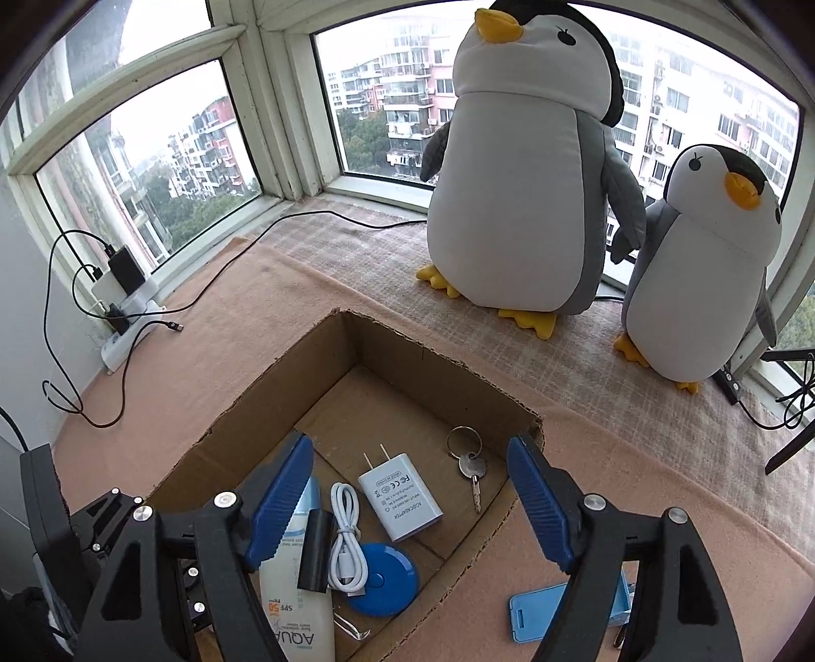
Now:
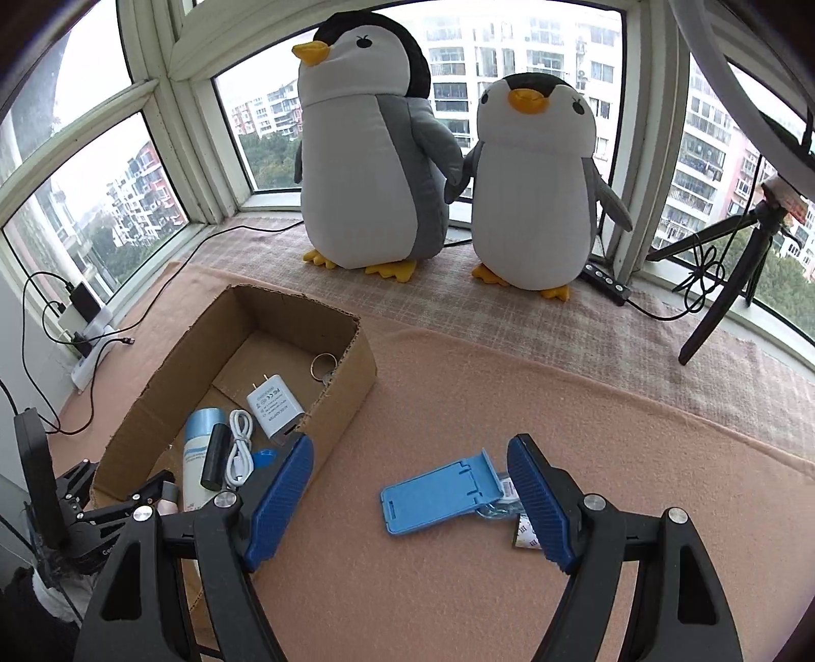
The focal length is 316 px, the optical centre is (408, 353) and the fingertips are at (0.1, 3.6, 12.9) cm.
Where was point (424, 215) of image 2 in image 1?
[588, 269]
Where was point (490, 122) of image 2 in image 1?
[692, 193]
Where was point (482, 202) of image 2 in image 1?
[655, 275]
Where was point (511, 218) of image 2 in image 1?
[683, 306]
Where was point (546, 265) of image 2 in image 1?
[693, 360]
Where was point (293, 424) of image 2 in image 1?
[425, 528]
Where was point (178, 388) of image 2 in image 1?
[251, 432]
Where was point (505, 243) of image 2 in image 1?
[666, 328]
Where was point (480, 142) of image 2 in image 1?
[671, 208]
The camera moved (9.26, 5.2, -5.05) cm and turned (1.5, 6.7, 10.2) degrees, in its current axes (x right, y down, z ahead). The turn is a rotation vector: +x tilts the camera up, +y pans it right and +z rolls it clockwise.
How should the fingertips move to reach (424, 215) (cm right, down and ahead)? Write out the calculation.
In image 1: (588, 269)
Lens distortion: too large to triangulate
Estimated depth ≈ 29.4 cm
Right of the camera ≈ 1.5 cm
Down from the camera ≈ -13.9 cm
Offset = (right, down, depth) − fingertips = (1.5, -13.9, 29.4) − (0.1, 3.6, 12.9) = (1.4, -17.5, 16.5) cm
Between the fingers? no
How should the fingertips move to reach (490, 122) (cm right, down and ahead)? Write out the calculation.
In image 1: (692, 193)
Lens distortion: too large to triangulate
Estimated depth ≈ 20.1 cm
Right of the camera ≈ 6.7 cm
Down from the camera ≈ -19.0 cm
Offset = (right, down, depth) − fingertips = (6.7, -19.0, 20.1) − (0.1, 3.6, 12.9) = (6.6, -22.6, 7.2) cm
Between the fingers? no
